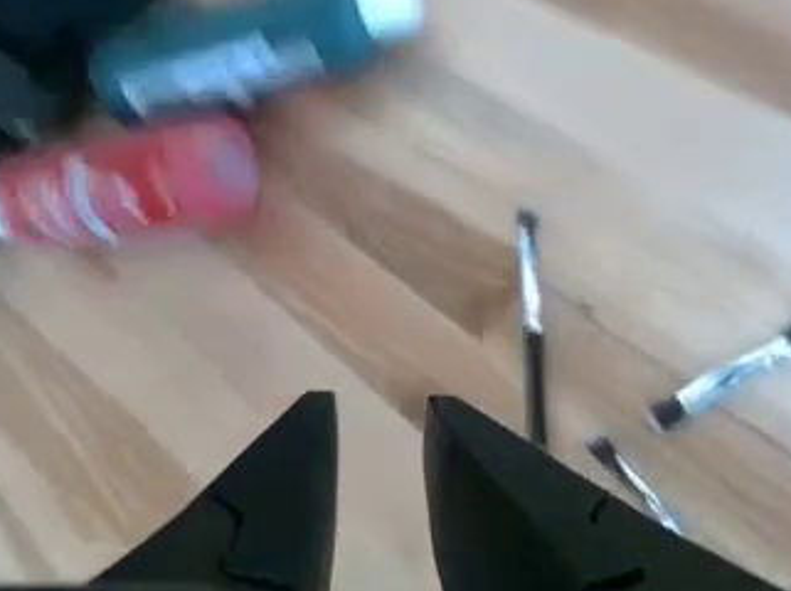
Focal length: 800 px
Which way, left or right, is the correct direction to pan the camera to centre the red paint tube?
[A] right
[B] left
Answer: [B]
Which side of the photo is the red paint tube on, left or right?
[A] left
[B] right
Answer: [A]
